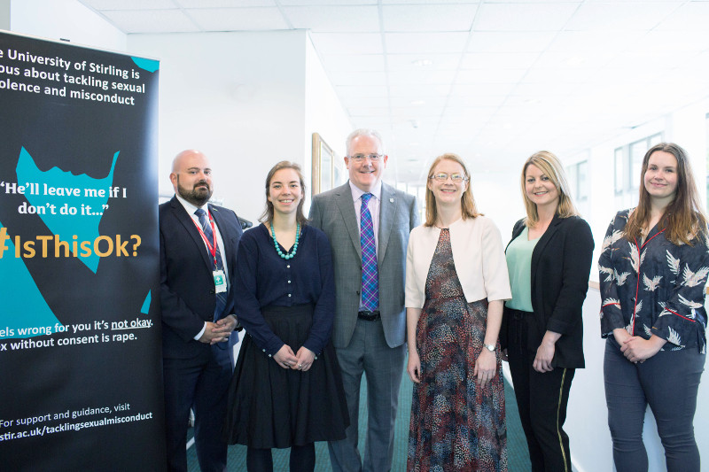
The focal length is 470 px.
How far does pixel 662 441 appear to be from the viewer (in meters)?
1.71

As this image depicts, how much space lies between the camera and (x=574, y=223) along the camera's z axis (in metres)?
1.82

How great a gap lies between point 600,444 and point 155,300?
2.14 m

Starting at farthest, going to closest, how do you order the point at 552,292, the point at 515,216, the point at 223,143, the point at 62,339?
the point at 515,216, the point at 223,143, the point at 552,292, the point at 62,339

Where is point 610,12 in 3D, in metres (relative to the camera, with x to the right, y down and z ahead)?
(2.06, -1.80, 3.76)

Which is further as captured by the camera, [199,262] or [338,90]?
[338,90]

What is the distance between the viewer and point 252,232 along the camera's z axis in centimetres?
195

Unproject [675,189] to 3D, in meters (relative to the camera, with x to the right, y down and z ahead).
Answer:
(1.22, -0.18, 1.77)

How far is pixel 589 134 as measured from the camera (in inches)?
353

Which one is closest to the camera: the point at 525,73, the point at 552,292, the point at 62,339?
the point at 62,339

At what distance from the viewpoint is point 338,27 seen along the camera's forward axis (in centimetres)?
391

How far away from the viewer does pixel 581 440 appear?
98.8 inches

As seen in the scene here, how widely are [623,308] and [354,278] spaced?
1.07 meters

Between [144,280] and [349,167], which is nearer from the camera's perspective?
[144,280]

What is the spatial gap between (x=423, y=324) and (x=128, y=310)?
112cm

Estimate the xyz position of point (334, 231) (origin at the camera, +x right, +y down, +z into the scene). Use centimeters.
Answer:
(-9, -2, 215)

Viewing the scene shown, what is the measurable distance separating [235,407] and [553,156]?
164 centimetres

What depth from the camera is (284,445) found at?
1.81 metres

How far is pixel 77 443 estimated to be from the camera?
5.00 ft

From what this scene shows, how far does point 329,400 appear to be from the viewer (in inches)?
75.0

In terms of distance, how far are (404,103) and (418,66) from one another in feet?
4.77

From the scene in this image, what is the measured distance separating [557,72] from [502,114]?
193 centimetres

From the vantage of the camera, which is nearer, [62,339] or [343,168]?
[62,339]
